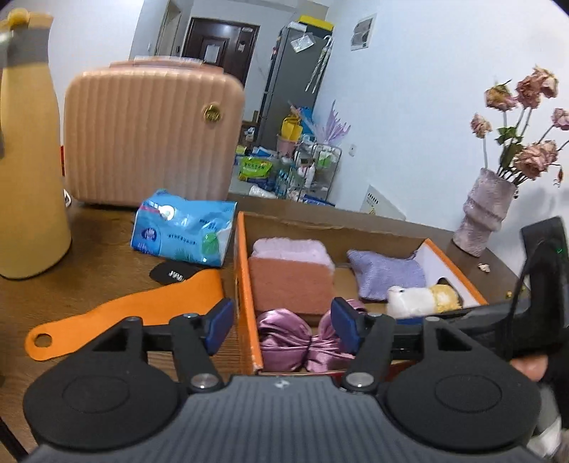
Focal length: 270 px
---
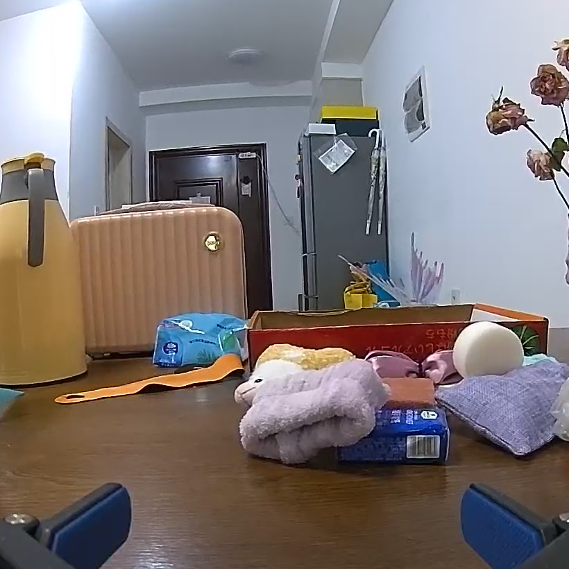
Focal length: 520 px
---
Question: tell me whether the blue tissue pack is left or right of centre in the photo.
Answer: Right

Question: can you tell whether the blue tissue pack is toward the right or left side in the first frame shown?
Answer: Left

